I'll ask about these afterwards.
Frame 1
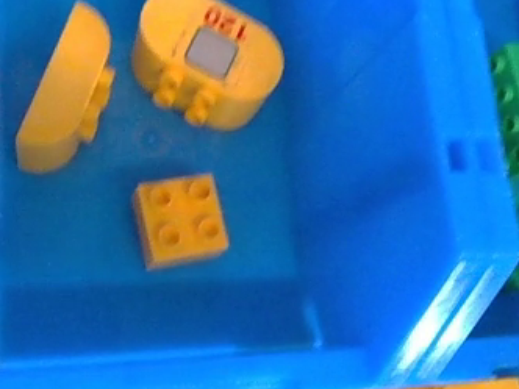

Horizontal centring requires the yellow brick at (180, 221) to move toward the right.
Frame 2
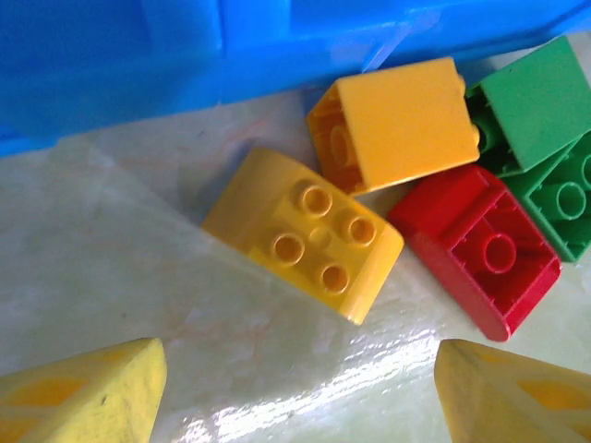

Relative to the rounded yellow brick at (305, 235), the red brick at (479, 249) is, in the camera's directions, 2 in to the right, 0 in down and 1 in forward.
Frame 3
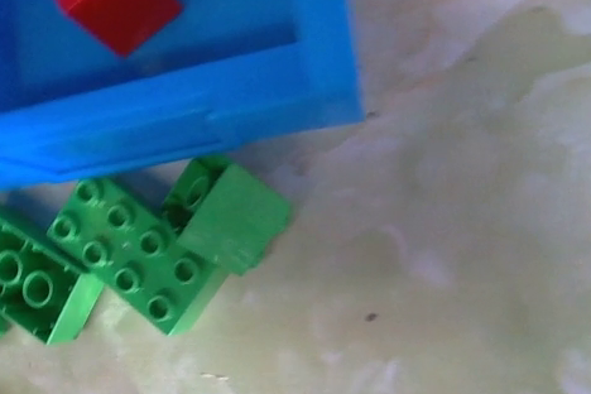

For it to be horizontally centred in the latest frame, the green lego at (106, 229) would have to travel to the right.
